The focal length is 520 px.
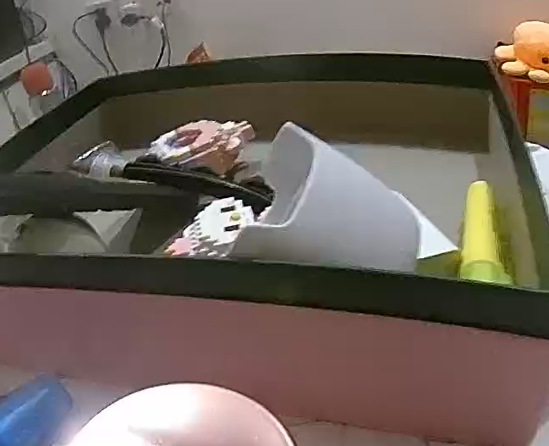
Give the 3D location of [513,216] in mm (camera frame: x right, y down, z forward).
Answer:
(94, -8, 191)

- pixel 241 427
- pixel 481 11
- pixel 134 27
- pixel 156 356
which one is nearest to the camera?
pixel 241 427

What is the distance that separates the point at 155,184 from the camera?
0.847 feet

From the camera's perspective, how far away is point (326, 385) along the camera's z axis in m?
0.145

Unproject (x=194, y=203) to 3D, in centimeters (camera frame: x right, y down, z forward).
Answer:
(-4.1, -1.0, 26.8)

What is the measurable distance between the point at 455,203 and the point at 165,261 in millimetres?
167

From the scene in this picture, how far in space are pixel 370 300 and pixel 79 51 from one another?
1351 mm

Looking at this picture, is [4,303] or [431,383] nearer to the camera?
[431,383]

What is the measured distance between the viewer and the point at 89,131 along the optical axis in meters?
0.358

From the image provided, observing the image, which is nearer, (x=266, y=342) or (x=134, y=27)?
(x=266, y=342)

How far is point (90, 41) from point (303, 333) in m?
1.319

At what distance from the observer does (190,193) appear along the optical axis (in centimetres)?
26.3

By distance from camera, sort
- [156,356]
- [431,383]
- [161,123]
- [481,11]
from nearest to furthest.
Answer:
[431,383]
[156,356]
[161,123]
[481,11]

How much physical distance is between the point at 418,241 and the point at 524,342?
0.161 feet

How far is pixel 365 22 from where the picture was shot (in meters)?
1.167

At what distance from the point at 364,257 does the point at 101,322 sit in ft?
0.277

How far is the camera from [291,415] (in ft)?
0.513

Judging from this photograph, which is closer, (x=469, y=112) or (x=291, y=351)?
(x=291, y=351)

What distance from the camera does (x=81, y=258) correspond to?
0.491 ft

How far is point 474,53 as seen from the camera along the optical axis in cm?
115.4

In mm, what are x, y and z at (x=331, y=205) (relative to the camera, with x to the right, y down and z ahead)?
(16, -5, 145)

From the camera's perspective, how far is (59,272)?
0.155 m

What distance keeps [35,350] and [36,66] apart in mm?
1041
